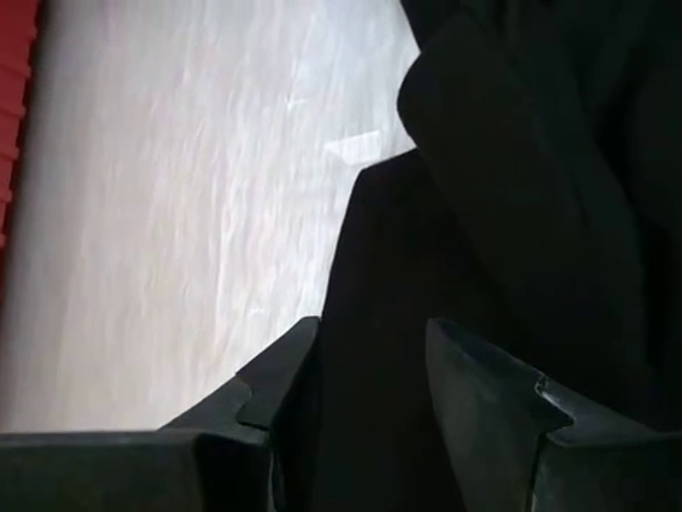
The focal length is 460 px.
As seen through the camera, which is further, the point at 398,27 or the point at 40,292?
the point at 40,292

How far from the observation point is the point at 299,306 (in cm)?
21.1

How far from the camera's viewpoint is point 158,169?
0.272m

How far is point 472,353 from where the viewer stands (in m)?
0.083

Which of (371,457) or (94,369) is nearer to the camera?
(371,457)

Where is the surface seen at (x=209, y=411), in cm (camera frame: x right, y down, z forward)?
(-1.8, 2.1, 6.2)

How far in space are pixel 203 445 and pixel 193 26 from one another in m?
0.300

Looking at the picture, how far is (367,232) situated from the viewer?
193 mm

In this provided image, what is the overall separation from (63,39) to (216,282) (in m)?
0.261

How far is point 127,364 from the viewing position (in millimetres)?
257

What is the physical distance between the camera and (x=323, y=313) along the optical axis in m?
0.201

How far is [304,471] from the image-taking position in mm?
82

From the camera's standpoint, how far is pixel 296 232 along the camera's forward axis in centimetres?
21.8

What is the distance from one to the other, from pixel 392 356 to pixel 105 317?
187 millimetres

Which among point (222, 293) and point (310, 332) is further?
point (222, 293)

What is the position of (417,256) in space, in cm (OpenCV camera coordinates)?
(2.9, 0.0, 18.0)

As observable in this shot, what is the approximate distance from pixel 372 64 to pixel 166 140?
5.29 inches

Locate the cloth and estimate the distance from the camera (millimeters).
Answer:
(368, 349), 182 millimeters
